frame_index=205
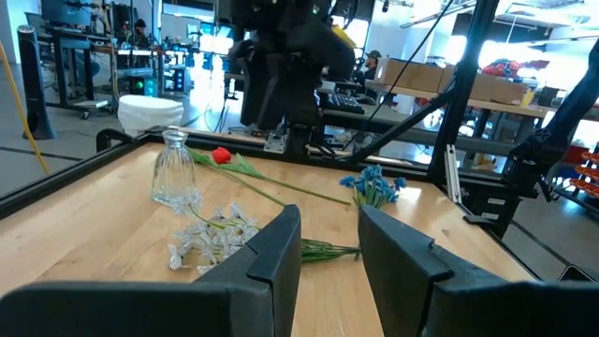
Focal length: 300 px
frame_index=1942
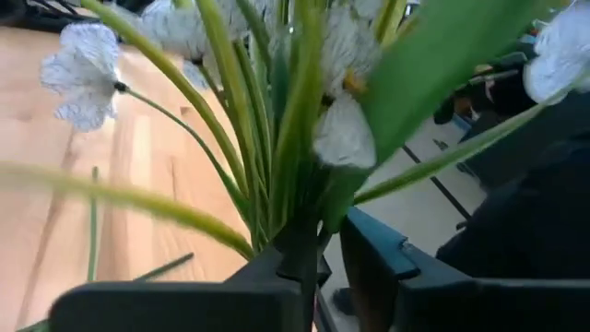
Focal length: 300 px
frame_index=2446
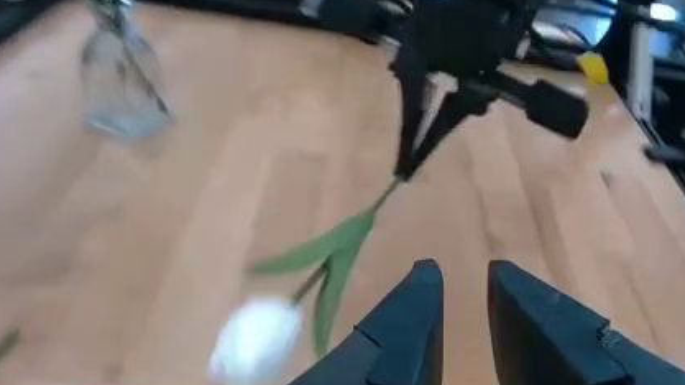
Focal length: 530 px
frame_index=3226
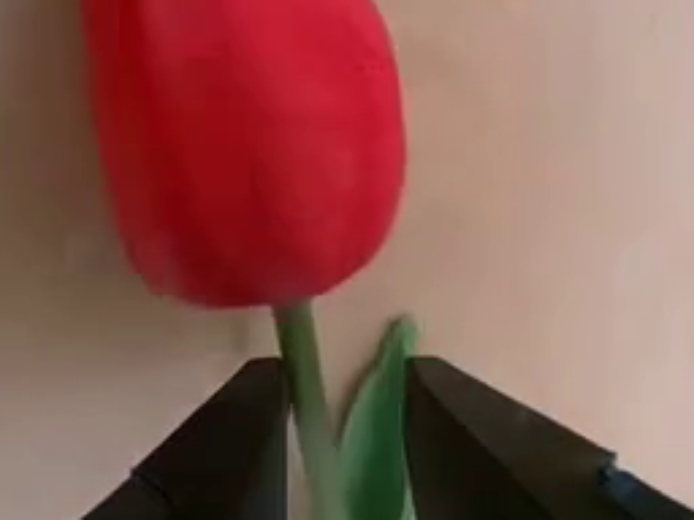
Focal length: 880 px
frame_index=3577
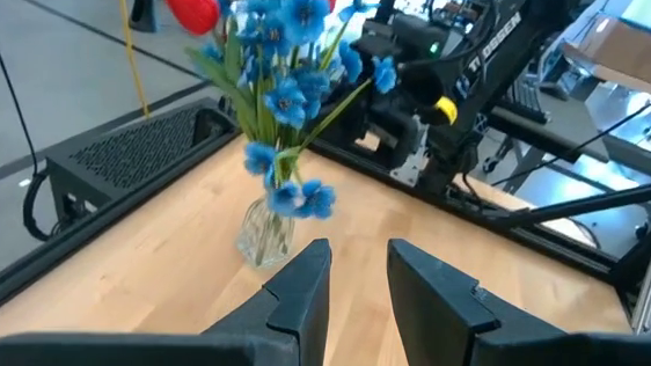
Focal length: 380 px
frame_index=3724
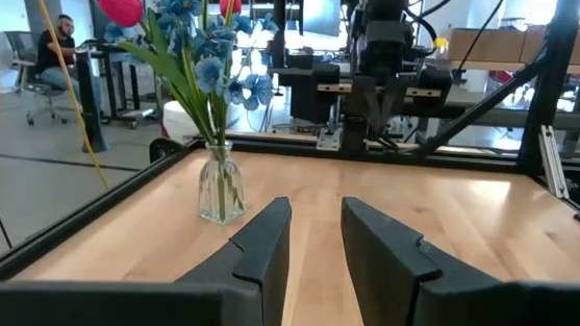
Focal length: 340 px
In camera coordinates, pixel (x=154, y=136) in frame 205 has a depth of 0.768 m.
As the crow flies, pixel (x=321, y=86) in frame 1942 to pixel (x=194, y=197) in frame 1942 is 0.320 m.
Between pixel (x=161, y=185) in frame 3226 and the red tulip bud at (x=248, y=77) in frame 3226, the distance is 0.014 m.
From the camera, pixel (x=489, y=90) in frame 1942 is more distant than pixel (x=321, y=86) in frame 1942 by 0.438 m.
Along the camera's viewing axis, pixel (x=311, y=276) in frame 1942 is 0.073 m out.
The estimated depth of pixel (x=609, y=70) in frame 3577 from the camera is 2.099 m.
